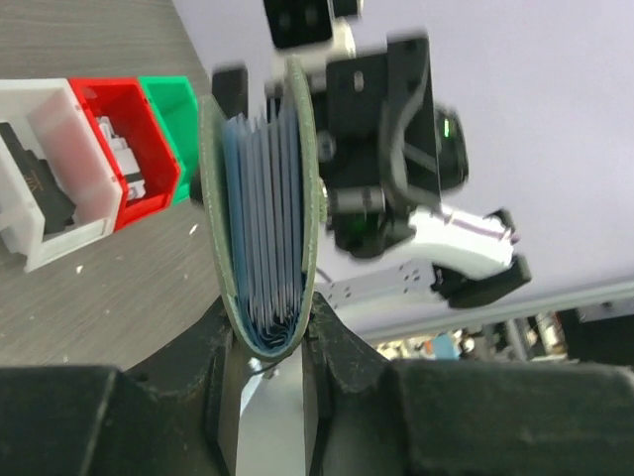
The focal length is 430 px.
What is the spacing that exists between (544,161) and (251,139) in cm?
83.7

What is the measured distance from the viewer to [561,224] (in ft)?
2.804

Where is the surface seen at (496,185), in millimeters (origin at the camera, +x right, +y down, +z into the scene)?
(342, -100, 855)

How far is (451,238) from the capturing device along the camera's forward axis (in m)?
0.462

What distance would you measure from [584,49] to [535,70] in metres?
0.073

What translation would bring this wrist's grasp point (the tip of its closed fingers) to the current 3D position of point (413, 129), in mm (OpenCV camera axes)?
(70, -79, 97)

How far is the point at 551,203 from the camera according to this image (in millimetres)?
844

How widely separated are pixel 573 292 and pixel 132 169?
846 mm

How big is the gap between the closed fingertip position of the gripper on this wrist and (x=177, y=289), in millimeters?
522

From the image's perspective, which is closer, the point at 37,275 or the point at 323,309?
the point at 323,309

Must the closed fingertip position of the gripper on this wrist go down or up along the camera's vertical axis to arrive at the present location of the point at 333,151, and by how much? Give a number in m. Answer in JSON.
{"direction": "up", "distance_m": 0.072}

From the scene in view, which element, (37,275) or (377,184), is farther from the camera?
(37,275)

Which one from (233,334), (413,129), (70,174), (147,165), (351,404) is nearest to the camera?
(351,404)

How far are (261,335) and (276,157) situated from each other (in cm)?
4.5

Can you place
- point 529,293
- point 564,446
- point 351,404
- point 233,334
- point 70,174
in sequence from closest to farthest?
point 564,446 → point 351,404 → point 233,334 → point 70,174 → point 529,293

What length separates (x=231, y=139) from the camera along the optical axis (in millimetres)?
110

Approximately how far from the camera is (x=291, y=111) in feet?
0.347

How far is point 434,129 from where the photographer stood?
0.245 m

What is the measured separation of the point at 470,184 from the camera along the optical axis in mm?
862

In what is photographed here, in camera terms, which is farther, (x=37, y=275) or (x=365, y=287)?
(x=365, y=287)

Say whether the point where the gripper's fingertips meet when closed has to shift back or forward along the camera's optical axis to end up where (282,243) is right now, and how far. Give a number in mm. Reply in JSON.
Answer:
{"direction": "back", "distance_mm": 40}

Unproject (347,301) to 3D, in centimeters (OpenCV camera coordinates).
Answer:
(4.3, 9.4, 63.9)

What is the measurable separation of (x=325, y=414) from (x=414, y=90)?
0.626ft

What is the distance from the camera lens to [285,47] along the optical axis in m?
0.283

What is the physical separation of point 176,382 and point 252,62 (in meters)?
0.899

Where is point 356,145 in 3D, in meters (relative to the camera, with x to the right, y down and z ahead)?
(0.023, -0.056, 0.265)

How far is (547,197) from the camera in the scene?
84.2 cm
